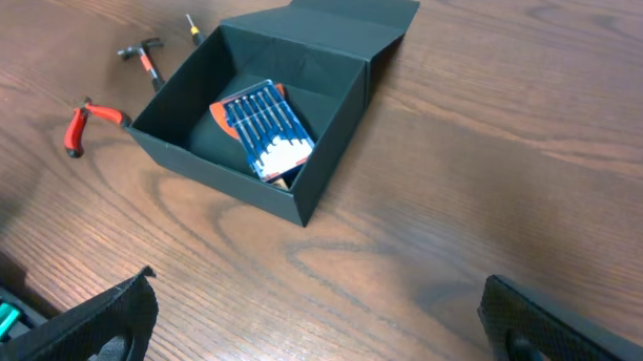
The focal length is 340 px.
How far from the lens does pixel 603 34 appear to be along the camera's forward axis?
0.484m

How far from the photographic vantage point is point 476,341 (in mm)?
302

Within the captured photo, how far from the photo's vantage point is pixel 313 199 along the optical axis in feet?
1.178

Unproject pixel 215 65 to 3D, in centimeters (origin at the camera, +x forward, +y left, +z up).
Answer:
(44.0, 13.8, 15.0)

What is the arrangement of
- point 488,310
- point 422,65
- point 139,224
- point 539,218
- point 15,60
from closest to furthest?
point 488,310
point 539,218
point 139,224
point 422,65
point 15,60

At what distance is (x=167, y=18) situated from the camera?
56.5 centimetres

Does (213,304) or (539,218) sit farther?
(539,218)

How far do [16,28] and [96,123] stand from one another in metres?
0.317

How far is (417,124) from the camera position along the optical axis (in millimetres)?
423

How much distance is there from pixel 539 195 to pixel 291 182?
0.883 ft

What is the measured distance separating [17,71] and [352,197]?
567 mm

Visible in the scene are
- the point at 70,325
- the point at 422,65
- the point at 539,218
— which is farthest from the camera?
the point at 422,65

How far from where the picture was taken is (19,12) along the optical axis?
1.990ft

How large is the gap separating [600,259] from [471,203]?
4.94 inches

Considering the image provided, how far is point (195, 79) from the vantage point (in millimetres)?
413

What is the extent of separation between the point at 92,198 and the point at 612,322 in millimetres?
547

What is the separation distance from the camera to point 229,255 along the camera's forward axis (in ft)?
1.165

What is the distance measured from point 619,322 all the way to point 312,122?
0.362m

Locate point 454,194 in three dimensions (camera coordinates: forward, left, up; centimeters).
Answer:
(37.4, -14.5, -1.6)

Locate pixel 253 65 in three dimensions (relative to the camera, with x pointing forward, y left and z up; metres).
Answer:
(0.462, 0.092, 0.157)

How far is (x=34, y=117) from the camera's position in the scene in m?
0.472

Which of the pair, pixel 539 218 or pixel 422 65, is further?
pixel 422 65

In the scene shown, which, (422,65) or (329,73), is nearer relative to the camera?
(329,73)
